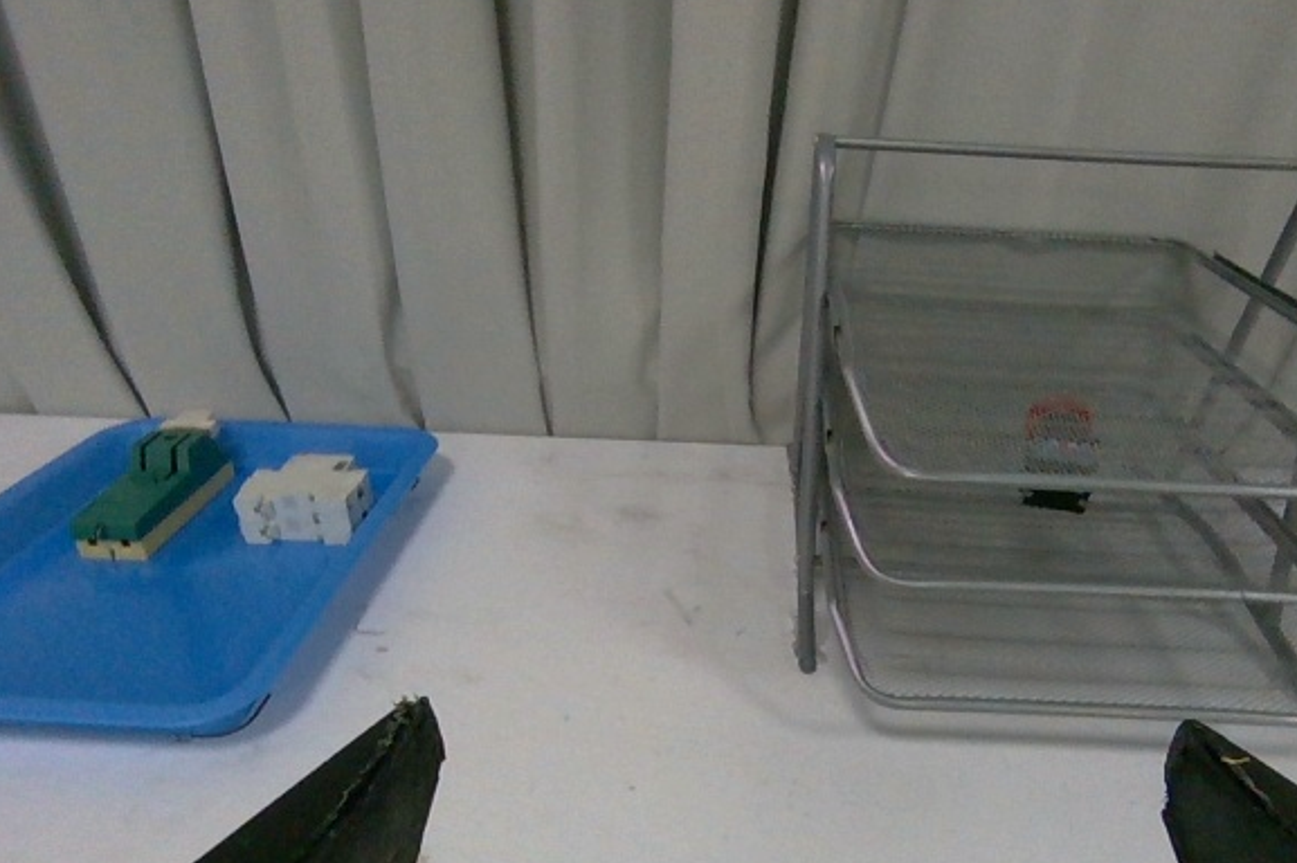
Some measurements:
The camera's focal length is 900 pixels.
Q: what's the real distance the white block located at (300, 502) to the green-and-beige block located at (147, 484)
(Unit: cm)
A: 11.7
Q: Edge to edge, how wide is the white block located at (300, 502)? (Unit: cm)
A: 8.5
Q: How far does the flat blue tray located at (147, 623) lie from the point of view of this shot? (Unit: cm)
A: 52.3
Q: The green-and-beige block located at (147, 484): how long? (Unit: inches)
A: 4.8
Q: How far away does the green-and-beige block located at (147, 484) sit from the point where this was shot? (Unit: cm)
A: 60.4
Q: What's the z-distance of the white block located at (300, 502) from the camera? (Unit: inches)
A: 23.0
